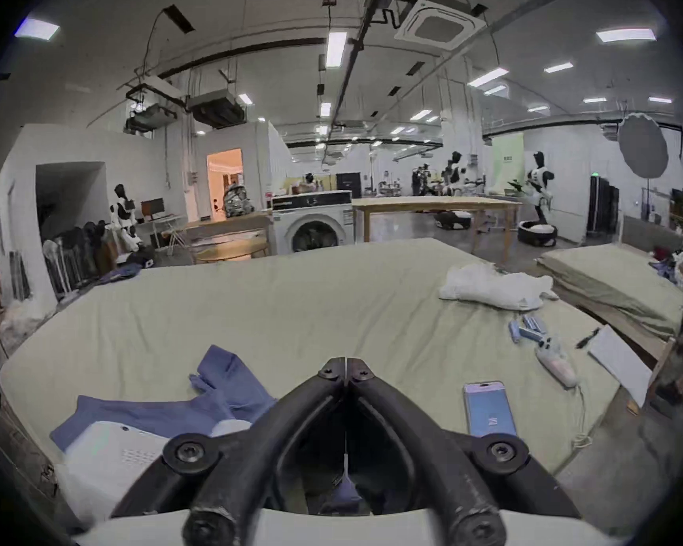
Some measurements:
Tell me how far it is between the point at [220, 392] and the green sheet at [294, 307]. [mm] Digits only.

318

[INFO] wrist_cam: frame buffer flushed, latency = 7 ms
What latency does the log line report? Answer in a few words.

7 ms

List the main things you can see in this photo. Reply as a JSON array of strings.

["bed with a pale green sheet", "phone", "blue cloth", "white cloth", "washing machine", "wooden table", "ceiling lights", "black gripper"]

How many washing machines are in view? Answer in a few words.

Just one.

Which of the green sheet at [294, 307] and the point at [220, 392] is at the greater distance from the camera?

green sheet

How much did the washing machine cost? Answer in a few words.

Can't tell from the photo.

